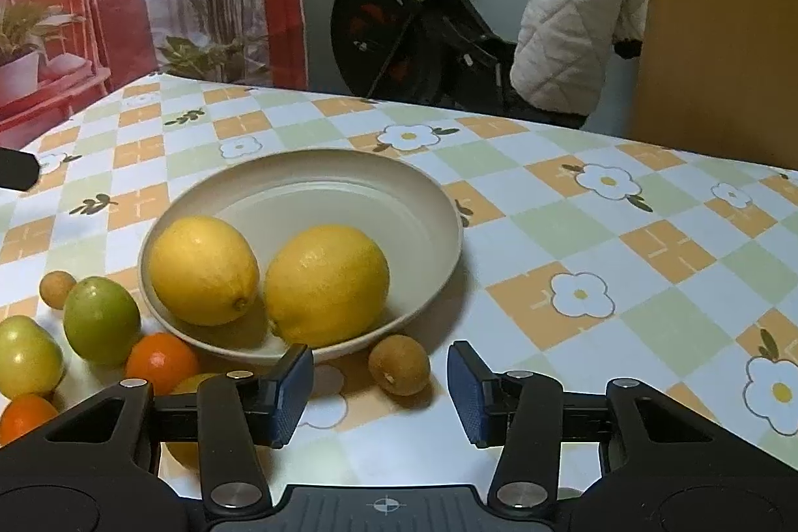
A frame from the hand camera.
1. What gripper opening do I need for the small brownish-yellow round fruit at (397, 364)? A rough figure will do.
3 centimeters
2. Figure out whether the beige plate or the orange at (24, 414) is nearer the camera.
the orange
